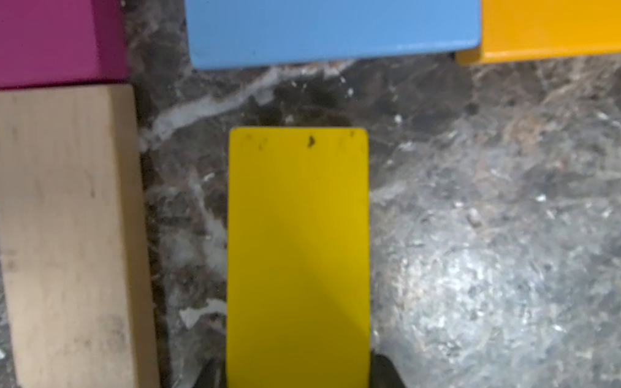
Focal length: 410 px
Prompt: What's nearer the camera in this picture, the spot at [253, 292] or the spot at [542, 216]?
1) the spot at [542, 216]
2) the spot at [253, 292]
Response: 2

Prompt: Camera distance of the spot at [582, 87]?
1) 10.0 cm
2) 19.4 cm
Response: 1

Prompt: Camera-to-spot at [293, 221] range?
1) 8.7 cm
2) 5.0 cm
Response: 1

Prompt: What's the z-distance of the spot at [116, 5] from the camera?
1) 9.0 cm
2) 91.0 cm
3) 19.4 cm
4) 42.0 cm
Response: 1

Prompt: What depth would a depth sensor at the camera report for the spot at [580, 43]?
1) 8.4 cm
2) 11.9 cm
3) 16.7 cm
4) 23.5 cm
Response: 1

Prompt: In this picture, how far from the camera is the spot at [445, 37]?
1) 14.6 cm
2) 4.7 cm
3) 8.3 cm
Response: 3

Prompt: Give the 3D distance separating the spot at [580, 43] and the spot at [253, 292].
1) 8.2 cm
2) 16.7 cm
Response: 1

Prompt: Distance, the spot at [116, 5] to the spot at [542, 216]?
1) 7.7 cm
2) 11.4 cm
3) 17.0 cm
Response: 2

